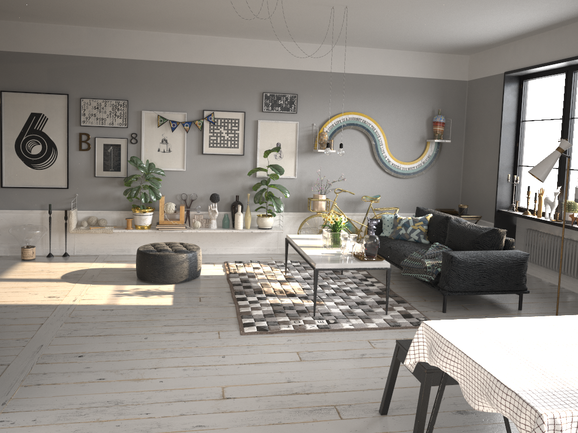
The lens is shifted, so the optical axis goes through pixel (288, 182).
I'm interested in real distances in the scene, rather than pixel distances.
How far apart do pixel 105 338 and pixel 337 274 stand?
2954 millimetres

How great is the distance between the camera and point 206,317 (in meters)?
4.47

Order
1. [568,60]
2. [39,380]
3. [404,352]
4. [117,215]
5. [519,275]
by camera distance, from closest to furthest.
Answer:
[404,352]
[39,380]
[519,275]
[568,60]
[117,215]

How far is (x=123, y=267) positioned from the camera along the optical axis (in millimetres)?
6094

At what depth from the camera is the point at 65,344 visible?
378 centimetres

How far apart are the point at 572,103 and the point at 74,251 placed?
6.45 m

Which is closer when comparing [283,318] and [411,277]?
[283,318]

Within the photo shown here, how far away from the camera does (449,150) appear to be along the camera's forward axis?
24.9ft

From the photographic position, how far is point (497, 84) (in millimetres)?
6799

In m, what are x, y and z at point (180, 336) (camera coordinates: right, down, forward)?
(-0.87, 1.24, 4.02)

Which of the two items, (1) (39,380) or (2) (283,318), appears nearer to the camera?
(1) (39,380)

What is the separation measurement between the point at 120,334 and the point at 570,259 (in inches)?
191

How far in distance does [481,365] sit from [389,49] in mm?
6067

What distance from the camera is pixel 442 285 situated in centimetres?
484

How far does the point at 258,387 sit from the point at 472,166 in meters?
5.30

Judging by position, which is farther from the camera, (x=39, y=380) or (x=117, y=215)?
(x=117, y=215)

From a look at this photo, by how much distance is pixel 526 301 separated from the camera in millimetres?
5259

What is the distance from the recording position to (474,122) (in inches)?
288

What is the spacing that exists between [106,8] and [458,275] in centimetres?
465

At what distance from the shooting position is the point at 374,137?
23.9ft

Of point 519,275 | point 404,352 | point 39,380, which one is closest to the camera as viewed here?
point 404,352

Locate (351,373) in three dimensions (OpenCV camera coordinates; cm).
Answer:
(43, 133, 347)

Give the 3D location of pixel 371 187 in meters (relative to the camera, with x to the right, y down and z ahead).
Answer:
(1.22, 0.07, 7.39)
